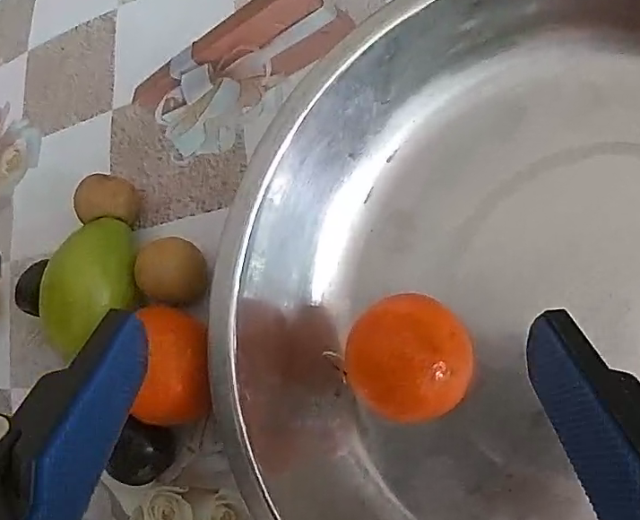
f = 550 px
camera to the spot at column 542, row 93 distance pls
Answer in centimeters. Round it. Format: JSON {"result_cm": 17}
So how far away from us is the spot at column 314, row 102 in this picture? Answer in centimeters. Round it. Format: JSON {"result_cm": 16}
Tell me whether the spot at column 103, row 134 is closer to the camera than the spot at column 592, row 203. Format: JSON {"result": false}
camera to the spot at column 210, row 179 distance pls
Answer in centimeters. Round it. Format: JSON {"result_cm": 21}
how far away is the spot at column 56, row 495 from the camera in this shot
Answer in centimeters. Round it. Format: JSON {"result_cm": 7}
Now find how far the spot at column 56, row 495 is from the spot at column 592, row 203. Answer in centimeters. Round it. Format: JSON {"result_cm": 17}
